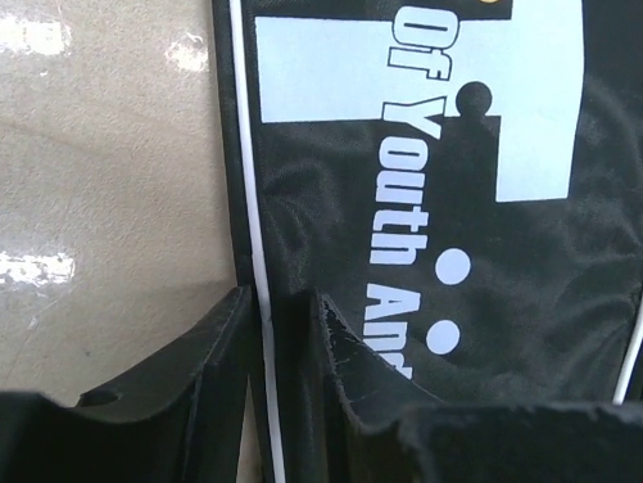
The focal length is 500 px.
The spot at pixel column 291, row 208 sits 144 mm from the camera.
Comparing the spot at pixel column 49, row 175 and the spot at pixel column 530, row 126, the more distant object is the spot at pixel column 530, row 126.
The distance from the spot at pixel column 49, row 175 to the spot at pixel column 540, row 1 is 151 mm.
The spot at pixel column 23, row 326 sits 138 mm from the camera.
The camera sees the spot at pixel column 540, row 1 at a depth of 148 mm.
